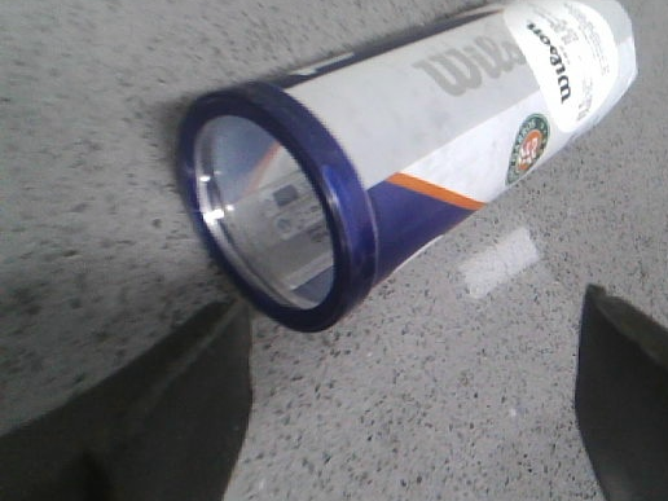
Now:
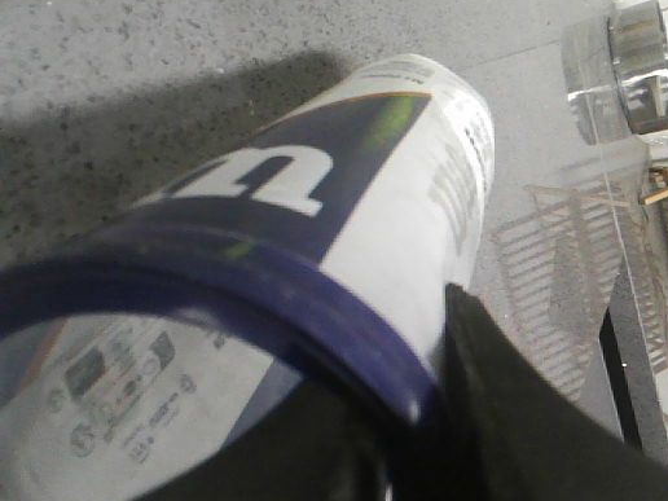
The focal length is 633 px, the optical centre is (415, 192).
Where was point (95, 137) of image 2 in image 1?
hidden
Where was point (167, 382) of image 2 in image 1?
hidden
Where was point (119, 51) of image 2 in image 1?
[356, 17]
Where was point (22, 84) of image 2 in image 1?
[306, 38]
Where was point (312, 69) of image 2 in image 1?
hidden
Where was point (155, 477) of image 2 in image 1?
hidden
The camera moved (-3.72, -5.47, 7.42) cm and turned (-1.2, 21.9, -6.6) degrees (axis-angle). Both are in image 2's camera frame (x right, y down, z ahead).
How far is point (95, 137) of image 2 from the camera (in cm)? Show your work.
In image 1: hidden, so can't triangulate
Estimated depth: about 17.5 cm
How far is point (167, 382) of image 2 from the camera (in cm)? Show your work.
In image 1: hidden, so can't triangulate
Estimated depth: about 14.8 cm
